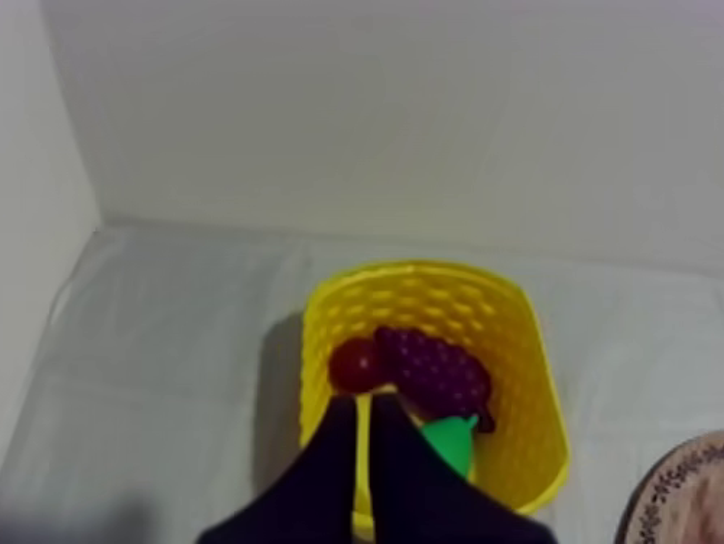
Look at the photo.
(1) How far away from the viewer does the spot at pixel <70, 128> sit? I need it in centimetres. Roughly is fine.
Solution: 56 centimeters.
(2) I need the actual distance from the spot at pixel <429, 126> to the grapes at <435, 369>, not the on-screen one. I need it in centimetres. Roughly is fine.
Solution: 25 centimeters.
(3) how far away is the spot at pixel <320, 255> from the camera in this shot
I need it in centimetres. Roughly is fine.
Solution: 65 centimeters.
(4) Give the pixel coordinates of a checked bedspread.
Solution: I can't spot any checked bedspread.
